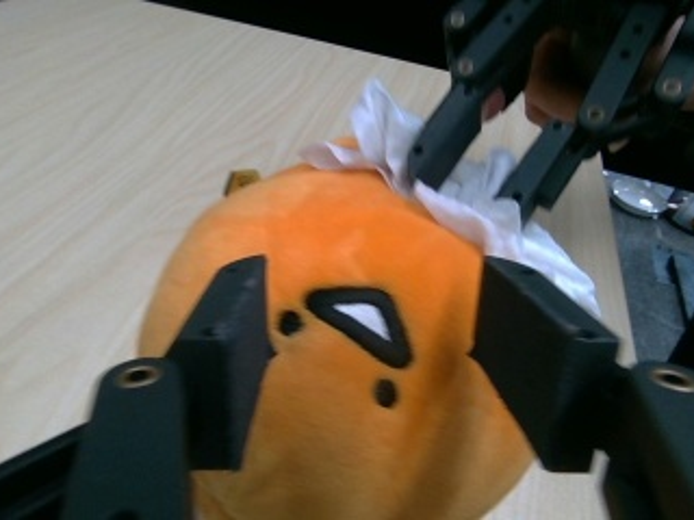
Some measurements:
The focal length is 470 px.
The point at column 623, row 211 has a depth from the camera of 1540 mm.
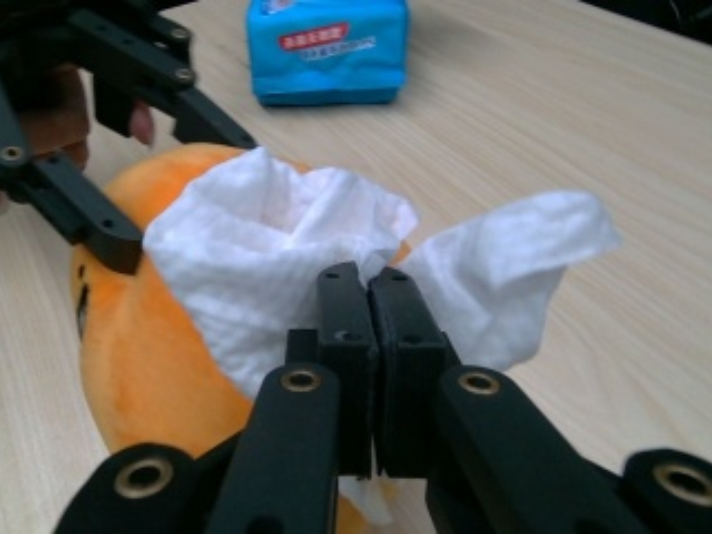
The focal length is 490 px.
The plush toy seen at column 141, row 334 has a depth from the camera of 117 mm.
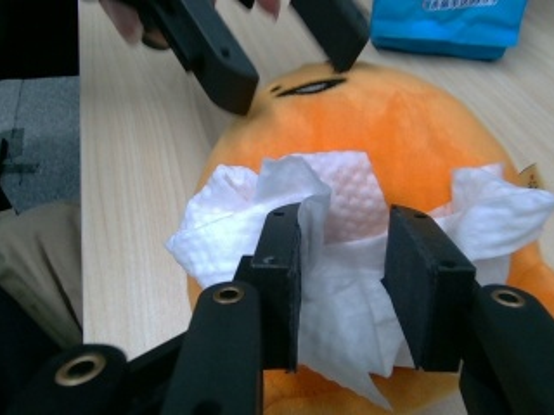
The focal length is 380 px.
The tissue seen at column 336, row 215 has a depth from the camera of 105 mm.
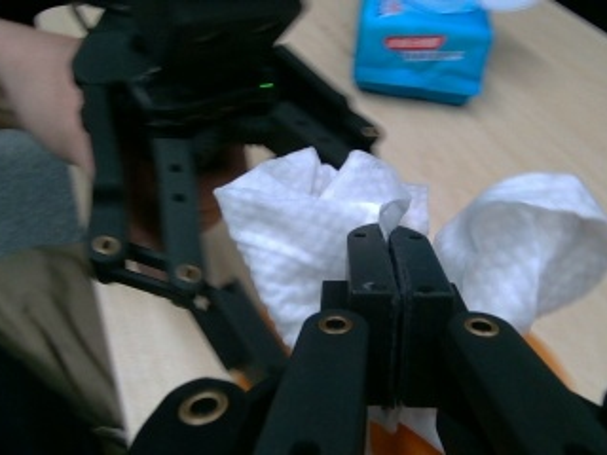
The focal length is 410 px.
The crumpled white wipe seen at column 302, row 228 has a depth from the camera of 102 mm.
